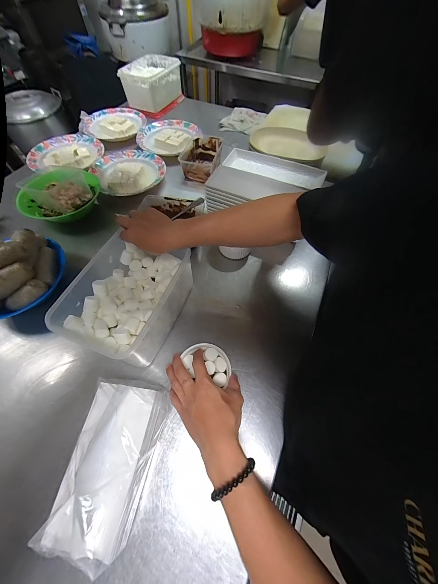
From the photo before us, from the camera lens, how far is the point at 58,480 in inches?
13.54

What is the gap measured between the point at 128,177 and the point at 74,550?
2.714ft

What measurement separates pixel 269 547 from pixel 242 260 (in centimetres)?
49.7

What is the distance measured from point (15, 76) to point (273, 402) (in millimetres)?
2622

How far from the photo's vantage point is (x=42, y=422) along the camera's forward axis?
0.390 m

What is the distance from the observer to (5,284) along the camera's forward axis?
0.411 meters

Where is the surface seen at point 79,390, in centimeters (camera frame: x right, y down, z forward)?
(-27.1, 19.3, 41.5)

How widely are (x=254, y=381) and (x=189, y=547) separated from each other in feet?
0.829

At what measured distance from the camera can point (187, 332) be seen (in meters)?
0.470

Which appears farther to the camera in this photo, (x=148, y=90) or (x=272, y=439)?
(x=148, y=90)

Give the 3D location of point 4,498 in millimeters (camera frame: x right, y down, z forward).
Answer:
(-336, 323, 333)

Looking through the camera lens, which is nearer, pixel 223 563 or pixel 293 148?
pixel 223 563

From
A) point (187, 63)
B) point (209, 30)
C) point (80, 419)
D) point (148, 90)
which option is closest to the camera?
point (80, 419)

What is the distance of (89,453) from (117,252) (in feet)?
1.180

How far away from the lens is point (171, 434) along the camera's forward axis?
0.379 meters

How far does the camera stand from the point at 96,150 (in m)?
0.800

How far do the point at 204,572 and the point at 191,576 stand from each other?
20 mm

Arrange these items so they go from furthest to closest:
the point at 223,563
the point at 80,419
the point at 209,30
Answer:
the point at 209,30, the point at 80,419, the point at 223,563

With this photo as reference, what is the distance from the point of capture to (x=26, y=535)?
30.4 cm

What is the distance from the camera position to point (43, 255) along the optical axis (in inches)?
19.42

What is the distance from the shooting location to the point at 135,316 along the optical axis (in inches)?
17.04

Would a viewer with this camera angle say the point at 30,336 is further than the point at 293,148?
No

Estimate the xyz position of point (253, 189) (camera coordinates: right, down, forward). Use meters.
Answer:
(0.094, -0.278, 0.576)
